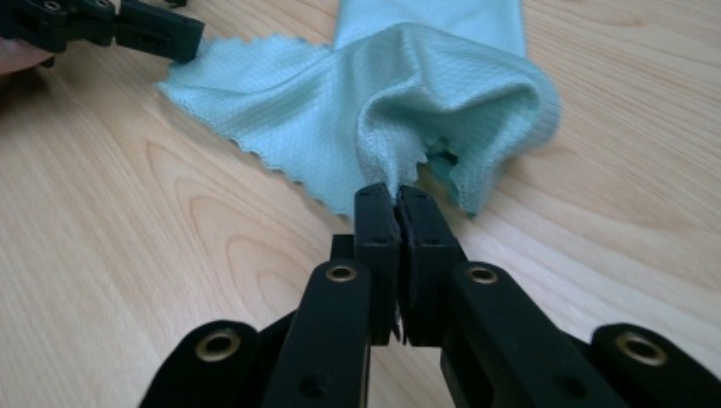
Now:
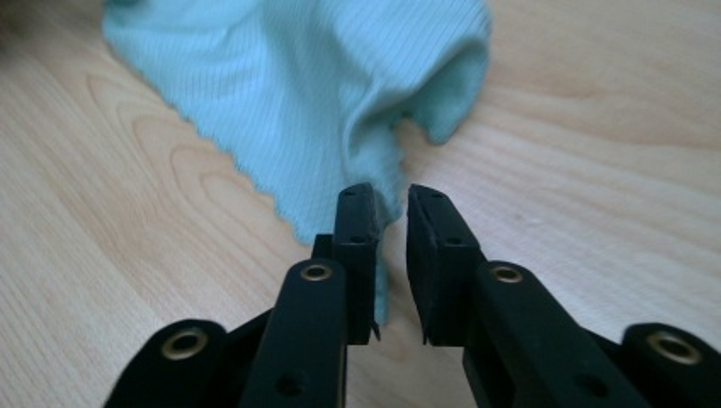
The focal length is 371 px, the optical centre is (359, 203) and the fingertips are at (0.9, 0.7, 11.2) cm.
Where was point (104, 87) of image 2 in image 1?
[163, 157]
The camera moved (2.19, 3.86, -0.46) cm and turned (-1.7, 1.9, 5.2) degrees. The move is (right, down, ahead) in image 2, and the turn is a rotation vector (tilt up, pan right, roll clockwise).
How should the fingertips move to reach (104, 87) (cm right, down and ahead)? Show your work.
In image 1: (163, 157)
Lens distortion: small
Corrected for the turn = (163, 157) rotated by (1.7, -1.9, -5.2) degrees = (142, 164)
Shift in y = 164 − 87 = 77 px
Pixels from centre = 164 − 203 = -39 px
Depth = (focal length × move down − pixels from centre × move ahead) / shift = (371 × 3.86 − (-39) × (-0.46)) / 77 = (1432.06 − 17.94) / 77 = 1414.12 / 77 = 18.4 cm
Right of the camera = (x − centre x) × depth / focal length = (104 − 359) × 18.4 / 371 = -12.6 cm
Down from the camera = (y − centre y) × depth / focal length = (87 − 203) × 18.4 / 371 = -5.8 cm
From the fingertips = (right, down, depth) − fingertips = (-12.6, -5.8, 18.4) − (0.9, 0.7, 11.2) = (-13.5, -6.5, 7.2) cm
Between the fingers? no
